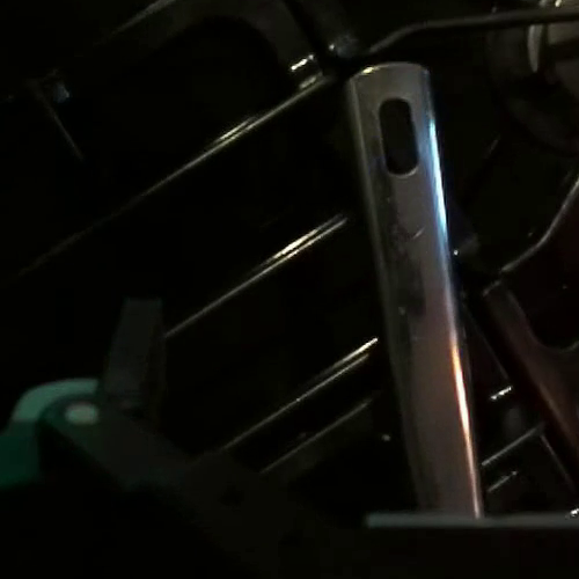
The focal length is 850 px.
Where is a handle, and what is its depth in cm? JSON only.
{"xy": [416, 288], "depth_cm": 26.3}
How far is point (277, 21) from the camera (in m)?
0.345
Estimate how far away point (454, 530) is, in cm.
9.6
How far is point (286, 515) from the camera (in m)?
0.089
